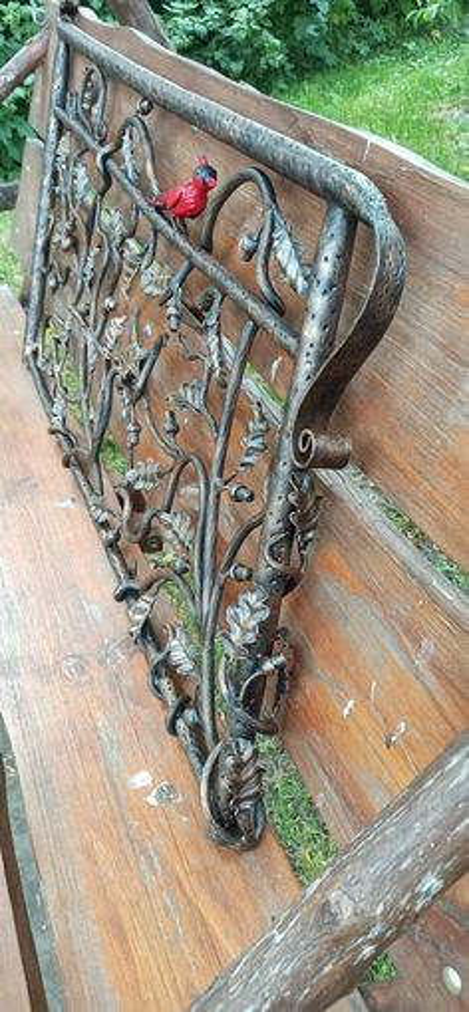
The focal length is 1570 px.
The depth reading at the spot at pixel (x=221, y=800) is 1.2 m.
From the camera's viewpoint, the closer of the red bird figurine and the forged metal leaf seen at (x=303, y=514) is the forged metal leaf.
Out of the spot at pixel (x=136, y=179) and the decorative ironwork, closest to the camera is the decorative ironwork.
